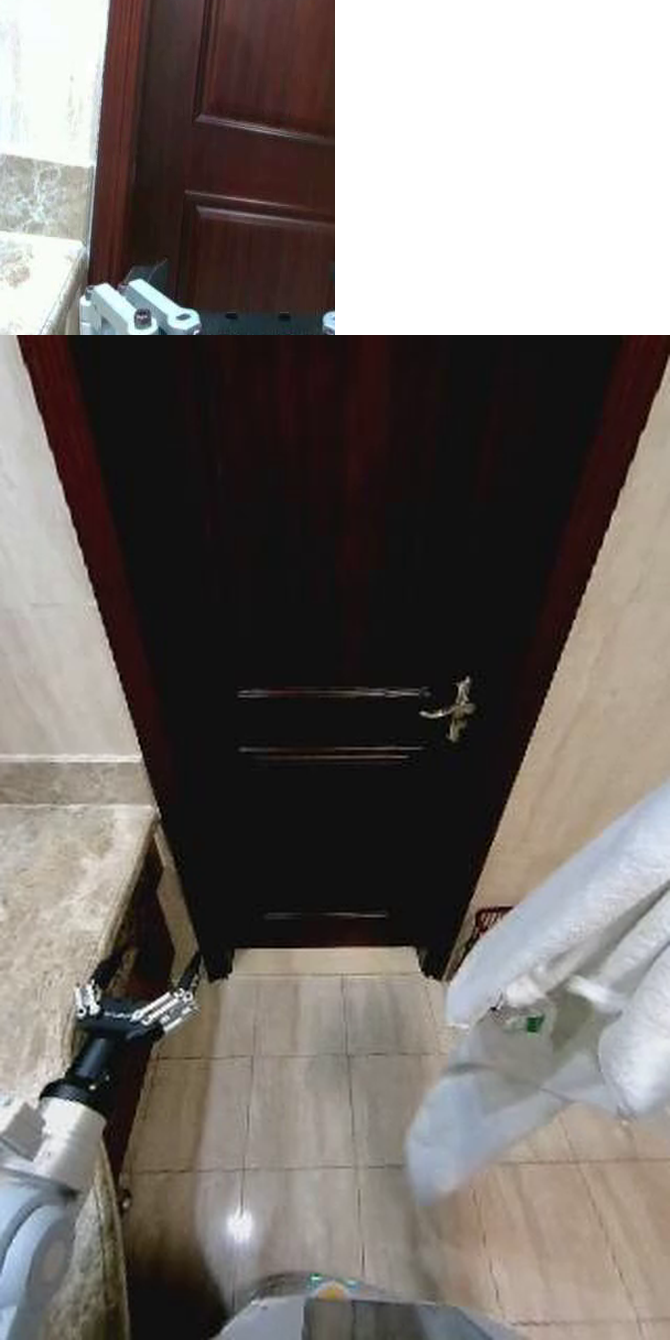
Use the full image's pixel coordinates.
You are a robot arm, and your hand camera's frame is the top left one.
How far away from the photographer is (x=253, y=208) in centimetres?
87.0

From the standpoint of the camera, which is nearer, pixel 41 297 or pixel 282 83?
pixel 41 297

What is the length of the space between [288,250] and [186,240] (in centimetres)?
26.0

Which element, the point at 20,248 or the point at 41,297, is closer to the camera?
the point at 41,297

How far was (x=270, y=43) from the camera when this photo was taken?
82.9 cm

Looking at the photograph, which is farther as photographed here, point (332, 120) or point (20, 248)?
point (332, 120)

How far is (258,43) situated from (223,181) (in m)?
0.263

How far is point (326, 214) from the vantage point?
2.860 ft

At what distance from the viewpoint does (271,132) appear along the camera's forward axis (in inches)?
33.51

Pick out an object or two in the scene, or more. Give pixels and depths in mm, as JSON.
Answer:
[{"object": "door", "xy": [266, 259], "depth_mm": 885}]

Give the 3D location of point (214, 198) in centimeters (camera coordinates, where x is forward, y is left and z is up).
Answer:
(86.7, -11.8, -5.5)

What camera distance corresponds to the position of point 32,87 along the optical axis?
0.750 meters

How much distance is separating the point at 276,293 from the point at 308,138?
0.311 m

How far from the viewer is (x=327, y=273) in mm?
889

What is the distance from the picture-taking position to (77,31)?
2.432 feet

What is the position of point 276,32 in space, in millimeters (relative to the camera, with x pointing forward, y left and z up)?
(827, -263, 244)

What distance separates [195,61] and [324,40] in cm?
32.4

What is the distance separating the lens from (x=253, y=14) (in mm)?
822
